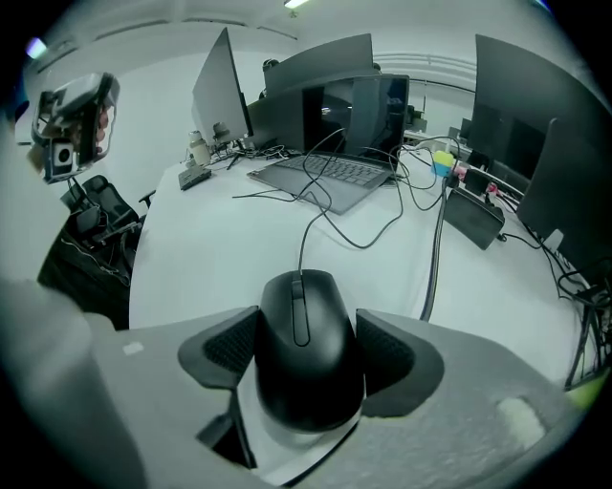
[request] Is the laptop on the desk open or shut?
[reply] Open
[request] what is distance of the point at (422, 175) to the camera
Use mm. Digits only.
[reply] 252
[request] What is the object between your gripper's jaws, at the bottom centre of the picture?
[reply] A computer mouse
[request] Estimate the distance from the camera to the point at (420, 194). Use mm. Digits only.
[reply] 201
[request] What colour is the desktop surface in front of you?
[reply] The desktop surface is white.
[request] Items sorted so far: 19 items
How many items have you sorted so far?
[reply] 19 items
[request] what depth is the point at (411, 209) at
Use mm. Digits only.
[reply] 175
[request] The black corded computer mouse near (300, 325) closer than 60 millimetres to the lens? Return a boolean.
[reply] False
